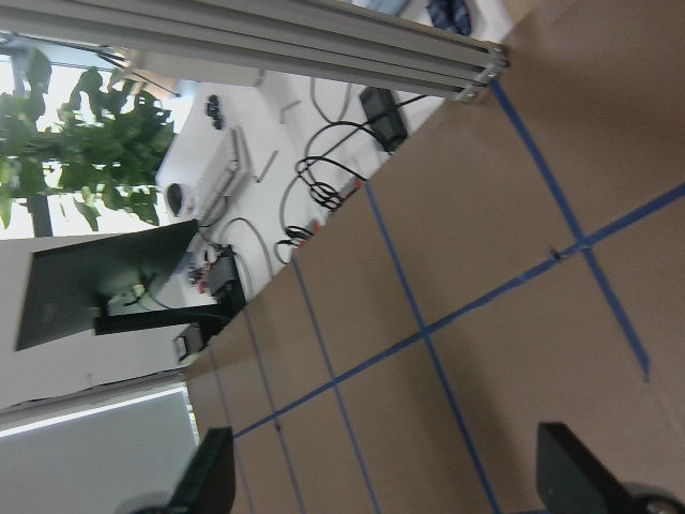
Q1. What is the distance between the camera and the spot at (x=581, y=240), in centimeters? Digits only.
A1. 48.9

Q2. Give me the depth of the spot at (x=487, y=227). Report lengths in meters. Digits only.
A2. 0.575

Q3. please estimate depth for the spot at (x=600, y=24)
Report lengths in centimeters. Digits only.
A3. 45.7

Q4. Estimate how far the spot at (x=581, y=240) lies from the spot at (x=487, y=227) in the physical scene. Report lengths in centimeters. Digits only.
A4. 11.1

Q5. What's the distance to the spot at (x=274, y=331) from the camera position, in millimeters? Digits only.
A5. 993

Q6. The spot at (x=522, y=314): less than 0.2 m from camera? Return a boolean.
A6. False

